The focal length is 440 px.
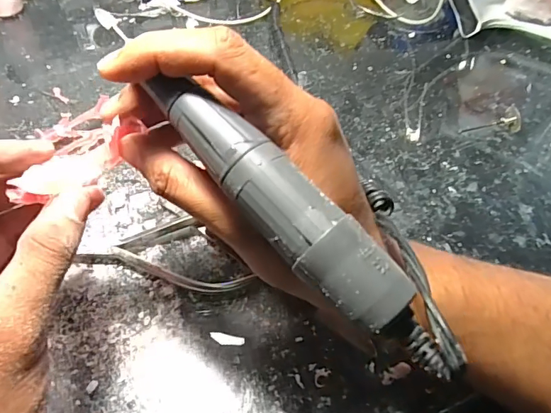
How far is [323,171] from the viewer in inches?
6.93

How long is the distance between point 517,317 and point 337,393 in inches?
3.96

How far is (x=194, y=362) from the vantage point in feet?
0.828

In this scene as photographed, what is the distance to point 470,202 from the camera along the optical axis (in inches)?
13.36

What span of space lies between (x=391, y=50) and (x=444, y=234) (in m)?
0.231

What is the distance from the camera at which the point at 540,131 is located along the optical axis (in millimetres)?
395

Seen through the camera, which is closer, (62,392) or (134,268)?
(62,392)

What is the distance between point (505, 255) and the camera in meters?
0.312

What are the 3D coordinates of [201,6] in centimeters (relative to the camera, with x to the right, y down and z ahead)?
(-8.5, -22.9, 49.3)

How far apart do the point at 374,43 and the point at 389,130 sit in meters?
0.134

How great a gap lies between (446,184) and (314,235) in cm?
23.4

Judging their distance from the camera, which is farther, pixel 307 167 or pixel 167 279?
pixel 167 279

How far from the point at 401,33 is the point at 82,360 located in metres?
0.437

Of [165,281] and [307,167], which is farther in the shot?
[165,281]

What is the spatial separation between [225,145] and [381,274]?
69 mm

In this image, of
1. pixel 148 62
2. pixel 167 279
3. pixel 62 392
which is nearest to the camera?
pixel 148 62

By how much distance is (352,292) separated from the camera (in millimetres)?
145

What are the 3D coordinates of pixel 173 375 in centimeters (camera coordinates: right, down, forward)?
(-5.7, 9.3, 24.7)

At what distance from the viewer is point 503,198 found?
345mm

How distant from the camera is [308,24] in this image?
0.483 meters

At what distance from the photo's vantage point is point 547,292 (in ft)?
0.694

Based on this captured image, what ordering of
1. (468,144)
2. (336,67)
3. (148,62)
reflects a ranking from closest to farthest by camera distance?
(148,62), (468,144), (336,67)

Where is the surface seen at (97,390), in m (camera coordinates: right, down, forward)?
(-0.095, 0.098, 0.237)
